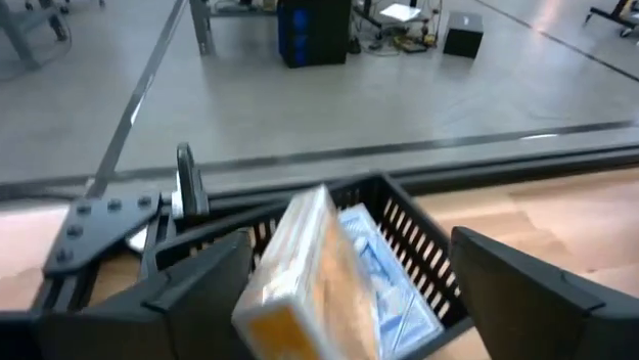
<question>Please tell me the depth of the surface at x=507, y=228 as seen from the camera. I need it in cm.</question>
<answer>27</answer>
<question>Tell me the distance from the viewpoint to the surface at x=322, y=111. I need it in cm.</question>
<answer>214</answer>
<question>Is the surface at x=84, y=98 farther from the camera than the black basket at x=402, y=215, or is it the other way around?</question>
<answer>surface at x=84, y=98</answer>
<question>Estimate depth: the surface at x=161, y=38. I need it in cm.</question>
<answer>290</answer>
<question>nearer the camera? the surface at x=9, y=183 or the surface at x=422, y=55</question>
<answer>surface at x=9, y=183</answer>
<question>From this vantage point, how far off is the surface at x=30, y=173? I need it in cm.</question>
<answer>159</answer>
